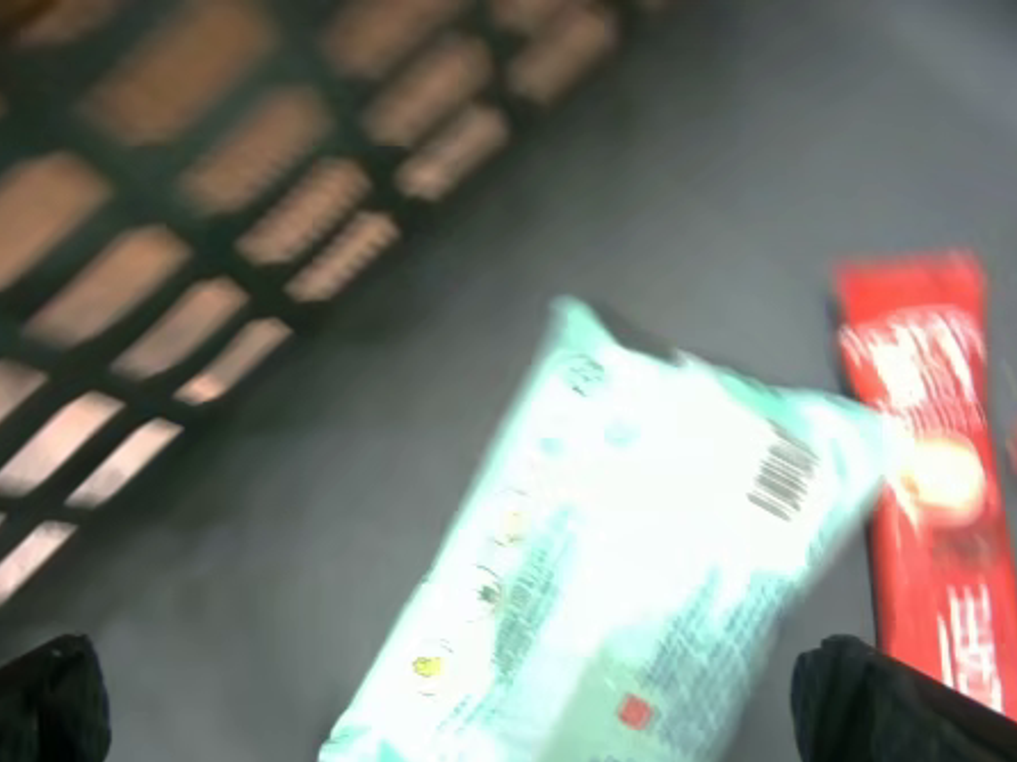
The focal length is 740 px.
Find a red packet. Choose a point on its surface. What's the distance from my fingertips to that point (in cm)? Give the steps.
Where the fingertips would meet: at (454, 674), depth ≈ 9.5 cm
Red packet: at (947, 592), depth ≈ 16.1 cm
Ahead = object depth - fingertip depth = 16.1 - 9.5 = 6.6 cm
Right of the fingertips ≈ 10.8 cm
Down from the fingertips ≈ 0.6 cm
Straight-line distance = √(ahead² + right² + down²) = √(6.6² + 10.8² + 0.6²) = 12.7 cm
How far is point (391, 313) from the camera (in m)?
0.200
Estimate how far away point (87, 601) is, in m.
0.201
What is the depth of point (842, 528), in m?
0.173
